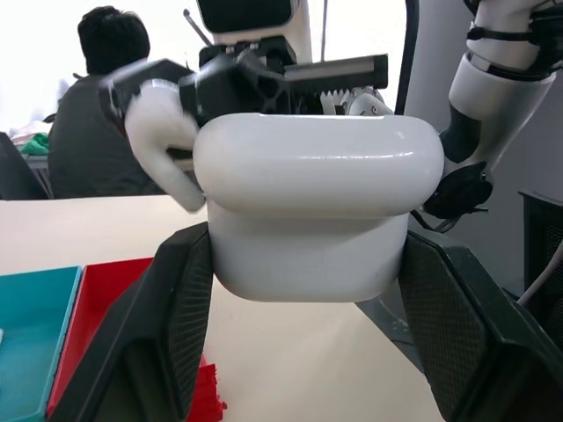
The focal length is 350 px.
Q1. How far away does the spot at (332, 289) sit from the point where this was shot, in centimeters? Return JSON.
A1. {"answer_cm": 8.7}

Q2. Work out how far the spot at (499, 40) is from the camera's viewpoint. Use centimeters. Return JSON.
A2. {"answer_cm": 24.9}

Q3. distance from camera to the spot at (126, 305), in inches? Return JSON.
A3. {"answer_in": 2.5}

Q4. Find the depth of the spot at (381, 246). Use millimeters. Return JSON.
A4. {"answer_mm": 82}

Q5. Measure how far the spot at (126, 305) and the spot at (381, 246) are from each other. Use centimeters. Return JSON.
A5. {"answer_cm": 5.6}

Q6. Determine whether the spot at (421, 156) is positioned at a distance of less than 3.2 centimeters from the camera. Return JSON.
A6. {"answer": false}

